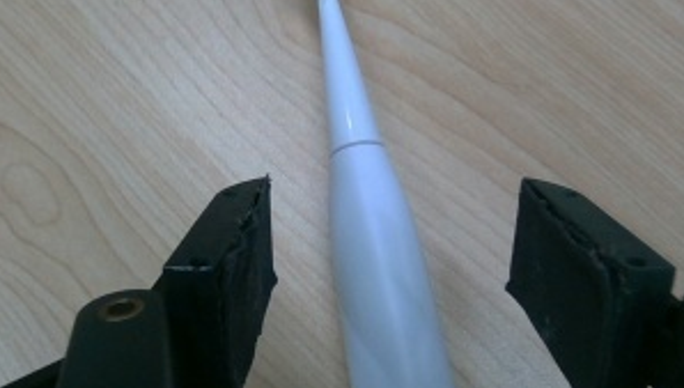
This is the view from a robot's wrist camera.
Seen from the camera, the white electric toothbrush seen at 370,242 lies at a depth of 5.0 in.
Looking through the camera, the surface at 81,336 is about 2.5 in away.
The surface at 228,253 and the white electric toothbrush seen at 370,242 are 2.3 in apart.
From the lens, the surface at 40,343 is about 5.5 in away.
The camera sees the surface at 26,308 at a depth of 5.6 in.
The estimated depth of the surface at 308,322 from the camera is 5.5 in.
